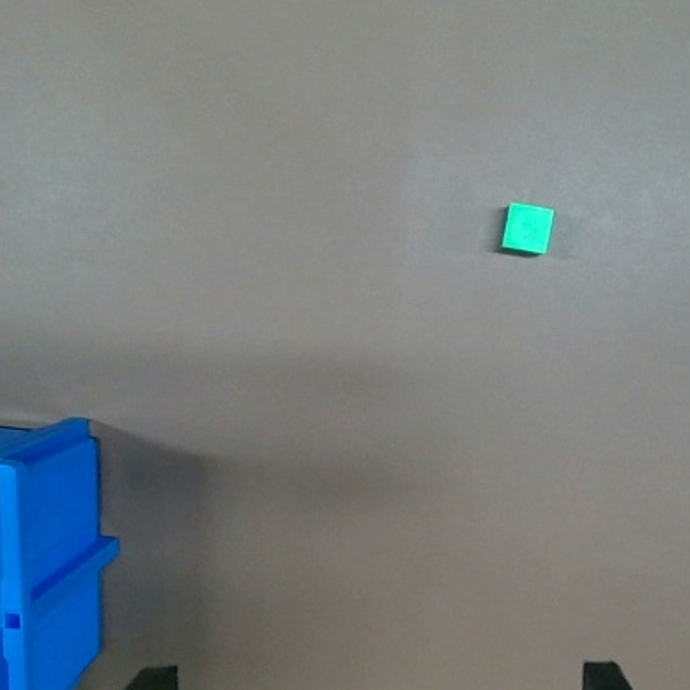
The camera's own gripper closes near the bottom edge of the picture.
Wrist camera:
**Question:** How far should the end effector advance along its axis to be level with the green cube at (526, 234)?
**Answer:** 40.3 centimetres

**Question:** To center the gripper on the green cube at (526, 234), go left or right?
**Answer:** Right

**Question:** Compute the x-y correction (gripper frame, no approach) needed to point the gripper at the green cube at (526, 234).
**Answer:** 9.4 centimetres right and 16.8 centimetres up

